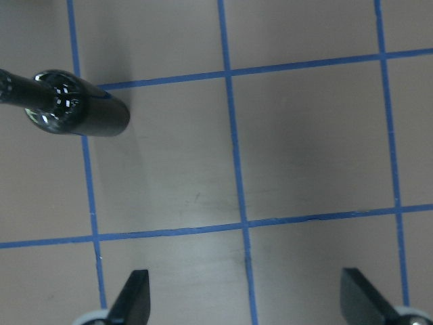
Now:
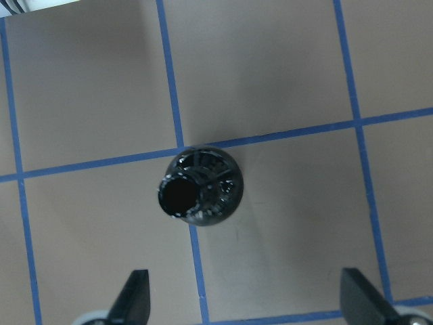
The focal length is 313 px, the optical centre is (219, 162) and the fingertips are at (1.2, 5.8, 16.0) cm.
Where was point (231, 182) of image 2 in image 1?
[78, 101]
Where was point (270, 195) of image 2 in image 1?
[153, 131]
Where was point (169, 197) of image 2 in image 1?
out of view
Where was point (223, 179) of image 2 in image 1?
[69, 96]
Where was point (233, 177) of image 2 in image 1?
[80, 98]
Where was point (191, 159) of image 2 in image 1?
[46, 77]
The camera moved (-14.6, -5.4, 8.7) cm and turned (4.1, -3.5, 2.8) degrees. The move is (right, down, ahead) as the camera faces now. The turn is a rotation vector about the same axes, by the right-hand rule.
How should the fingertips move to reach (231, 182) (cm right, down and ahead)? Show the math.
Same point in image 1: (78, 101)
Lens distortion: small
Corrected for the turn = (78, 101) rotated by (-4.1, 3.5, -2.8) degrees = (100, 131)
Shift in x = 100 - 231 = -131 px
Pixels from centre = 100 - 219 = -119 px
Depth = (focal length · move right - pixels from centre · move ahead) / shift = (313 · (-14.6) - (-119) · 8.7) / (-131) = (-4569.8 - (-1035.3)) / (-131) = -3534.5 / (-131) = 27.0 cm
Right of the camera = (x - centre x) · depth / focal length = (231 - 219) · 27.0 / 313 = 1.0 cm
Down from the camera = (y - centre y) · depth / focal length = (182 - 162) · 27.0 / 313 = 1.7 cm
Offset = (right, down, depth) - fingertips = (1.0, 1.7, 27.0) - (1.2, 5.8, 16.0) = (-0.2, -4.1, 11.0) cm
Would the fingertips close on that exact spot? no
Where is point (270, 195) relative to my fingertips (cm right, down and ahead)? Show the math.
Same point in image 1: (153, 131)
Lens distortion: small
Corrected for the turn = (153, 131) rotated by (-4.1, 3.5, -2.8) degrees = (172, 156)
Shift in x = 172 - 270 = -98 px
Pixels from centre = 172 - 219 = -47 px
Depth = (focal length · move right - pixels from centre · move ahead) / shift = (313 · (-14.6) - (-47) · 8.7) / (-98) = (-4569.8 - (-408.9)) / (-98) = -4160.9 / (-98) = 42.5 cm
Right of the camera = (x - centre x) · depth / focal length = (270 - 219) · 42.5 / 313 = 6.9 cm
Down from the camera = (y - centre y) · depth / focal length = (195 - 162) · 42.5 / 313 = 4.5 cm
Offset = (right, down, depth) - fingertips = (6.9, 4.5, 42.5) - (1.2, 5.8, 16.0) = (5.7, -1.3, 26.5) cm
Would the fingertips close on that exact spot? no
